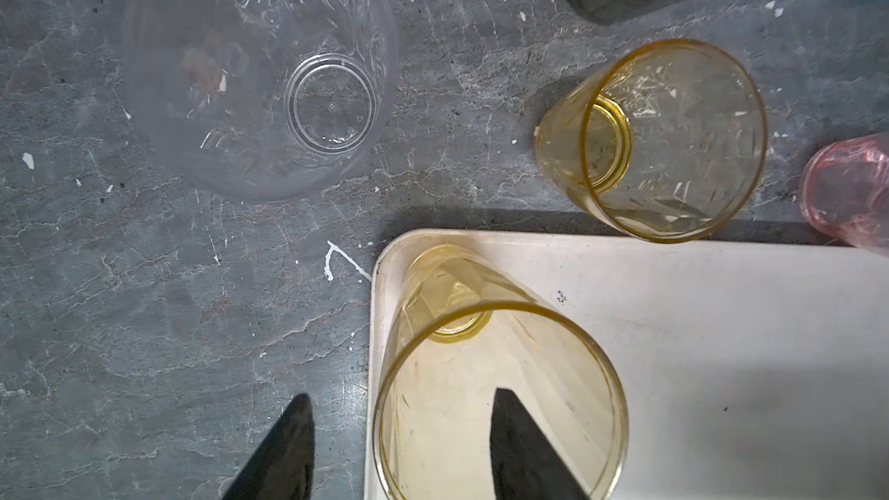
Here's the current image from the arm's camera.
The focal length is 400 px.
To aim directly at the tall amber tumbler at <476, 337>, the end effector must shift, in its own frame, down.
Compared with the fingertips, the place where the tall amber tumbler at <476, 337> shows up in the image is higher.
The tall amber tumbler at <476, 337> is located 18.5 centimeters from the end effector's fingertips.
